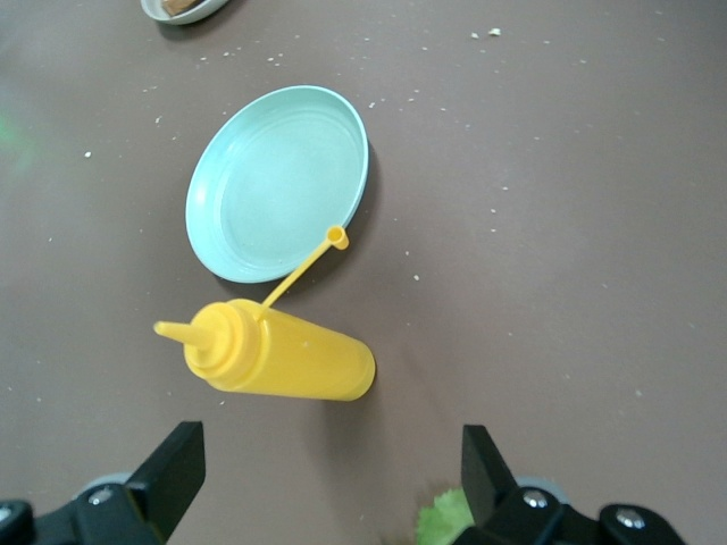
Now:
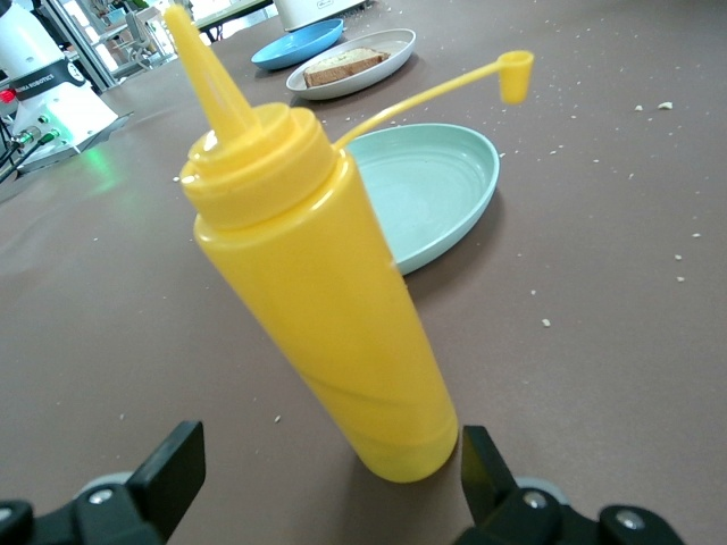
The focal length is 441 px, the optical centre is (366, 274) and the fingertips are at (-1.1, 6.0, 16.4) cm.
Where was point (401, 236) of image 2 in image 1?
[310, 213]
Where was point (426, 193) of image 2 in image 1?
[316, 159]
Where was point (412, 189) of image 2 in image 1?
[304, 154]
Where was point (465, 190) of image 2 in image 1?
[346, 152]
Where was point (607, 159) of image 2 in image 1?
[451, 106]
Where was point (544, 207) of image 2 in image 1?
[409, 166]
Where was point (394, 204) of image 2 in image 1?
[295, 177]
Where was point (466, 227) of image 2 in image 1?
[356, 206]
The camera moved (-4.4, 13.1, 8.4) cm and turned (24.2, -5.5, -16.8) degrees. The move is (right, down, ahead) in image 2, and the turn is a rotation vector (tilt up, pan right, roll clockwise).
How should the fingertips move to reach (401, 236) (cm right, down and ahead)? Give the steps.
Match in image 1: (310, 213)
Lens distortion: small
Without the rotation = (310, 213) rotated by (-24.2, 5.5, 16.8) degrees = (344, 392)
Disparity in y = 392 − 236 = 156 px
Pixels from centre = 392 − 274 = 118 px
Depth = (focal length × move down − pixels from centre × move ahead) ÷ disparity = (441 × 13.1 − 118 × 8.4) ÷ 156 = (5777.1 − 991.2) ÷ 156 = 4785.9 ÷ 156 = 30.7 cm
Right of the camera = (x − centre x) × depth ÷ focal length = (401 − 366) × 30.7 ÷ 441 = 2.4 cm
Down from the camera = (y − centre y) × depth ÷ focal length = (236 − 274) × 30.7 ÷ 441 = -2.6 cm
From the fingertips = (right, down, depth) − fingertips = (2.4, -2.6, 30.7) − (-1.1, 6.0, 16.4) = (3.5, -8.6, 14.3) cm
Is that point where the fingertips would close? no
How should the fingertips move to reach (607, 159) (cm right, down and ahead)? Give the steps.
Match in image 1: (451, 106)
Lens distortion: small
Without the rotation = (451, 106) rotated by (-24.2, 5.5, 16.8) degrees = (507, 332)
Disparity in y = 332 − 159 = 173 px
Pixels from centre = 332 − 274 = 58 px
Depth = (focal length × move down − pixels from centre × move ahead) ÷ disparity = (441 × 13.1 − 58 × 8.4) ÷ 173 = (5777.1 − 487.2) ÷ 173 = 5289.9 ÷ 173 = 30.6 cm
Right of the camera ≈ 16.9 cm
Down from the camera ≈ -8.1 cm
From the fingertips = (right, down, depth) − fingertips = (16.9, -8.1, 30.6) − (-1.1, 6.0, 16.4) = (18.0, -14.1, 14.2) cm
Is that point where the fingertips would close? no
